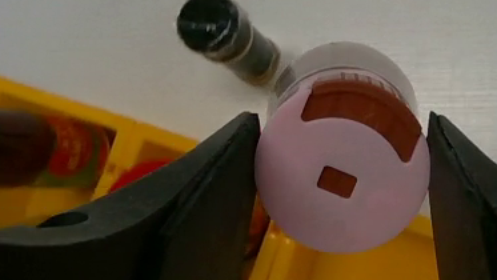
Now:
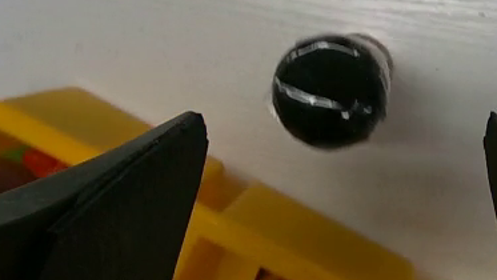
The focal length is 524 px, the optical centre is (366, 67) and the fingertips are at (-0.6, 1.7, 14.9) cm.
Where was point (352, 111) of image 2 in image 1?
[217, 25]
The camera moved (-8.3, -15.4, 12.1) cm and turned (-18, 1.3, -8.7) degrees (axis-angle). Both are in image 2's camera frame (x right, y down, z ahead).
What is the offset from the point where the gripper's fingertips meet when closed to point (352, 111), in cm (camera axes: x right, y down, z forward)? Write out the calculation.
Same point in image 1: (217, 25)
Lens distortion: small
Without the rotation = (217, 25) rotated by (18, -1.3, 8.7) degrees = (213, -177)
Parallax in y = -177 - 111 = -288 px
Pixels from centre = -177 - 67 = -244 px
Depth = (focal length * move down - pixels from centre * move ahead) / parallax = (524 * (-15.4) - (-244) * 12.1) / (-288) = (-8069.6 - (-2952.4)) / (-288) = -5117.2 / (-288) = 17.8 cm
Right of the camera = (x - centre x) * depth / focal length = (352 - 366) * 17.8 / 524 = -0.5 cm
Down from the camera = (y - centre y) * depth / focal length = (111 - 67) * 17.8 / 524 = 1.5 cm
From the fingertips = (right, down, depth) - fingertips = (-0.5, 1.5, 17.8) - (-0.6, 1.7, 14.9) = (0.1, -0.2, 2.9) cm
Between the fingers? no
